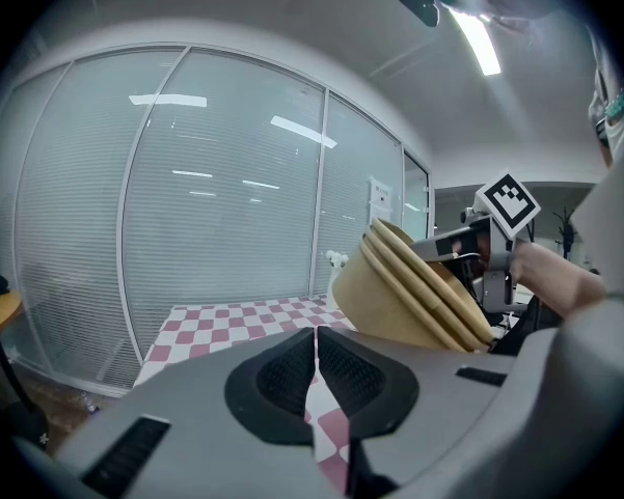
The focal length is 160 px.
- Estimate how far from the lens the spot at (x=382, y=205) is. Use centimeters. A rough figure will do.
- It's 135 cm away.
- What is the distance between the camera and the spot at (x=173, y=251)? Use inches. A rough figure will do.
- Looks like 24 in.
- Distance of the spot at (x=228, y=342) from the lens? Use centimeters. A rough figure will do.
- The depth is 46 cm.
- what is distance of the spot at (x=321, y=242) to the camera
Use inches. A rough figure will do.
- That's 41 in.
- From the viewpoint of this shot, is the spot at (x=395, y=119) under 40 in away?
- no
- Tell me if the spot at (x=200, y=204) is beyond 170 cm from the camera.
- no
